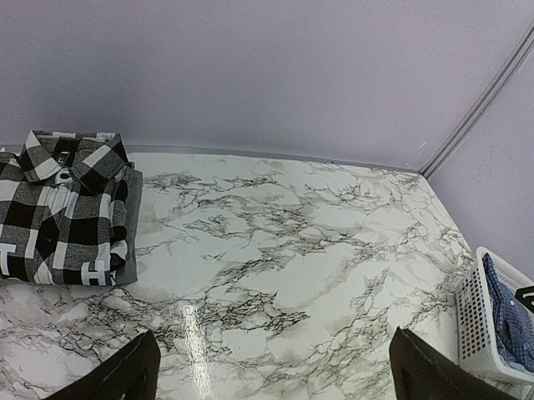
From the wrist camera, does the plaid shirt located at 63,191 show up left or right of the gripper?
[a] left
[b] right
[a]

What is the forward (approach-axis) distance from the jaw tips to the plaid shirt located at 63,191?
[a] 6.6 centimetres
[b] 11.4 centimetres
[c] 19.8 centimetres
[d] 3.8 centimetres
[c]

